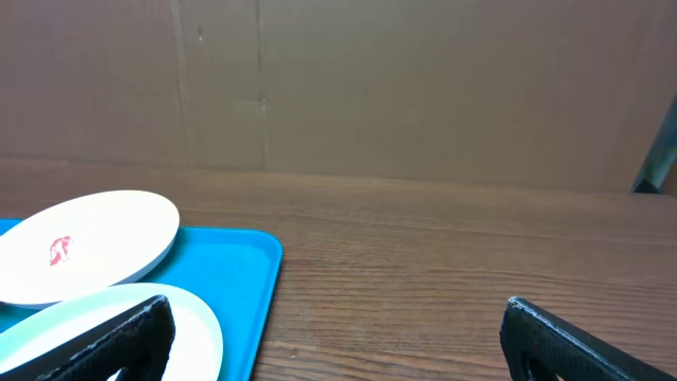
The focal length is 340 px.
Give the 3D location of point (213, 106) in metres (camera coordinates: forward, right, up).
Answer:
(0.607, -0.217, 0.147)

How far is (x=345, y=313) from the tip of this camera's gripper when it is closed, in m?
0.256

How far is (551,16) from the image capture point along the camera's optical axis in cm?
49.9

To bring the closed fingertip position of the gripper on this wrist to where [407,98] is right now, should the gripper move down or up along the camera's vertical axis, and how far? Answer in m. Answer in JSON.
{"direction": "up", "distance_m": 0.185}

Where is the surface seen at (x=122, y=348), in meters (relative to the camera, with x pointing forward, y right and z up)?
(0.073, -0.046, -0.034)

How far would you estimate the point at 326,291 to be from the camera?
362mm

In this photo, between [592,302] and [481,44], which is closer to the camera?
[592,302]

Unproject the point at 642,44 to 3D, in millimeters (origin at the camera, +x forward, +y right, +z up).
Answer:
(505, 455, 214)

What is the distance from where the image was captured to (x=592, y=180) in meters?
0.598

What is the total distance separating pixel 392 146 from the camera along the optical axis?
0.607 meters

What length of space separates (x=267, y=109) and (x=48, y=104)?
0.416 metres

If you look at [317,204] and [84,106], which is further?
[84,106]

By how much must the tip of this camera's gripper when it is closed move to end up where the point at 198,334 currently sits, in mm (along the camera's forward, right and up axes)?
(197, -117, -90)

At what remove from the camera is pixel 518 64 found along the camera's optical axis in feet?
1.744

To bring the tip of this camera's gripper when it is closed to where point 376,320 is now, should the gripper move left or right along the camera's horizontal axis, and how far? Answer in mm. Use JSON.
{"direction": "right", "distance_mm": 39}

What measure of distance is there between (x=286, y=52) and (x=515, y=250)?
450 mm

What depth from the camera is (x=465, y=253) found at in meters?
0.428

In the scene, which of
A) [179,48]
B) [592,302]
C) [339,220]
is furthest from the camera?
[179,48]

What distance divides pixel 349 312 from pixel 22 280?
33.5cm

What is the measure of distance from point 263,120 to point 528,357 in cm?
57.8

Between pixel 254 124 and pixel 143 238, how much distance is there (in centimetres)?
28.1

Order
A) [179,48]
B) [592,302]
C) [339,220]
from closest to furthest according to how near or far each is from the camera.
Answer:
[592,302], [339,220], [179,48]

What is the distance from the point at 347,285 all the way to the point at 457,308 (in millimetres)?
114

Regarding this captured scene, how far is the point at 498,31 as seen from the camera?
0.515 meters

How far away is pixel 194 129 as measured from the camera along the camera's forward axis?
2.059 ft

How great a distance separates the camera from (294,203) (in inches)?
21.03

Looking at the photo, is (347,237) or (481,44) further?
(481,44)
